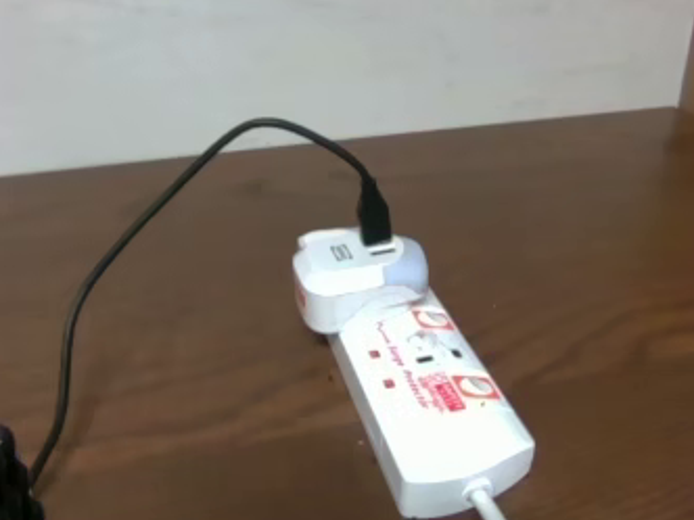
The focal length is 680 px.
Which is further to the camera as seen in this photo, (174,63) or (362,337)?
(174,63)

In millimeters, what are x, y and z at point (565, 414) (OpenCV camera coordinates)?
(108, 77, 335)

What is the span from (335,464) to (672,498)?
0.15 metres

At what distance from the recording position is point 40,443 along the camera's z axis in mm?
321

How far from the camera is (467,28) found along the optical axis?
0.60 m

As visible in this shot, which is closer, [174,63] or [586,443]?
[586,443]

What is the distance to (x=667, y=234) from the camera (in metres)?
0.48

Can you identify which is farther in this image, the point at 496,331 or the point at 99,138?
the point at 99,138

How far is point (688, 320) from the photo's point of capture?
39.8 centimetres

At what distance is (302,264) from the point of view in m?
0.35

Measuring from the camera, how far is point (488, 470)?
0.926 ft

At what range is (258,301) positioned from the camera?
41.6 cm

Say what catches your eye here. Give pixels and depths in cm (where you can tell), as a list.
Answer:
- cable (141, 224)
- strip (423, 395): 30.9 cm
- pale wall (195, 9): 54.1 cm

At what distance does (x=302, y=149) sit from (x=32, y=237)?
0.24 m

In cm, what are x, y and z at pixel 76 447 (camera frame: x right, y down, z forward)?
(-12.7, 8.8, 31.9)

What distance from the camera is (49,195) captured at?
21.35 inches

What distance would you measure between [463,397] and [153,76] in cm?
39.3

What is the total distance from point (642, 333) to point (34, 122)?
0.48m
